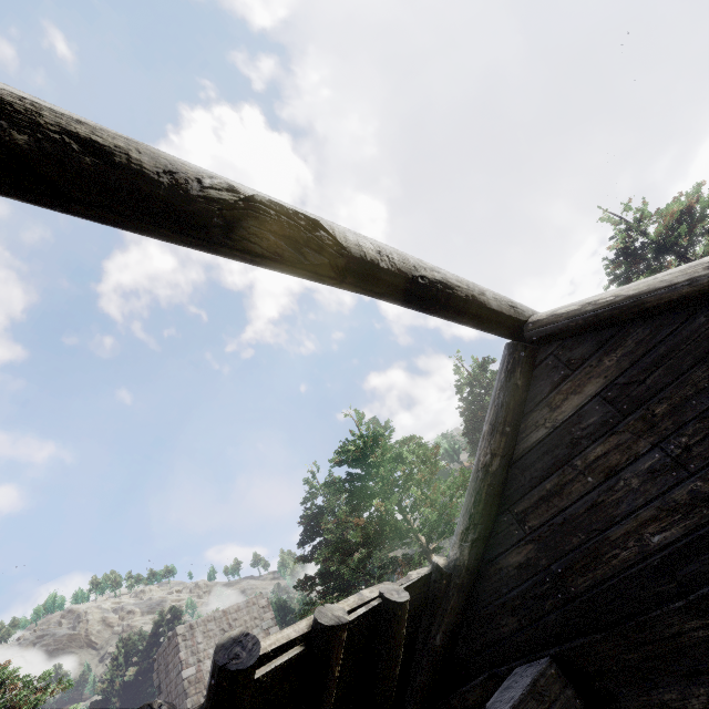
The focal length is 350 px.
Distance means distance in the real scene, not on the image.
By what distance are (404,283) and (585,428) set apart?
234 centimetres

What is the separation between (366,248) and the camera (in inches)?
99.7

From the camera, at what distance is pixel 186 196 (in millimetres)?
1789

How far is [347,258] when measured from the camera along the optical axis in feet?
7.97

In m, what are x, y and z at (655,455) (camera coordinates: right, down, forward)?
(2.58, 0.87, 3.04)

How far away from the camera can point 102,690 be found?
136 ft

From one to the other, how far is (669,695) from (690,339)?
2745 mm

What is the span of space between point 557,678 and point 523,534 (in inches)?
43.6

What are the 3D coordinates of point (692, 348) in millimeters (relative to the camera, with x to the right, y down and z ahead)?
(2853, -51, 2988)

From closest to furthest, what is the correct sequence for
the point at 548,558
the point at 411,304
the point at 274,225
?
1. the point at 274,225
2. the point at 411,304
3. the point at 548,558

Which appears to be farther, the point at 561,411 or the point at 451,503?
the point at 451,503

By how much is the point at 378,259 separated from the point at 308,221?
592 millimetres

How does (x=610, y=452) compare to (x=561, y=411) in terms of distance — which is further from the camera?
(x=561, y=411)

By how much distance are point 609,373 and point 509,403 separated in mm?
970

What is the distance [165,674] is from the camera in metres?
20.6

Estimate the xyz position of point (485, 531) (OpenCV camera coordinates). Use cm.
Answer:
(144, 193, 388)

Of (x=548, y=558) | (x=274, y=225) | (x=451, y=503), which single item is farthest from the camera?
(x=451, y=503)

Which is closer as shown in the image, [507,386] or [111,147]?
[111,147]

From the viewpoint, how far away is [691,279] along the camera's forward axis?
2.95m

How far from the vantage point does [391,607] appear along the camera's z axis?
3.35 meters

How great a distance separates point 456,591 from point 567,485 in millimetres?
1684

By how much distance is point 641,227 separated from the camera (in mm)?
14578

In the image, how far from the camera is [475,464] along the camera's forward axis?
4.09 m
